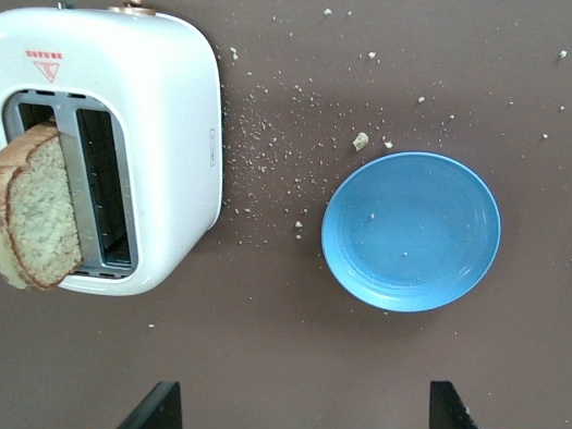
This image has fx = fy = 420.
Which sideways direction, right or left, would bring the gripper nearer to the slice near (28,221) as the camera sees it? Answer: left
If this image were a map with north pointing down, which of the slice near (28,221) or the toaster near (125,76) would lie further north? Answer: the slice
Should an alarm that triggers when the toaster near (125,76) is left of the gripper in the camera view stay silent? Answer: no
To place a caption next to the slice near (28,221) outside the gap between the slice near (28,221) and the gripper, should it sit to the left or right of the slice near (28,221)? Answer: left
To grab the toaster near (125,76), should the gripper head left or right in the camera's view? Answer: left
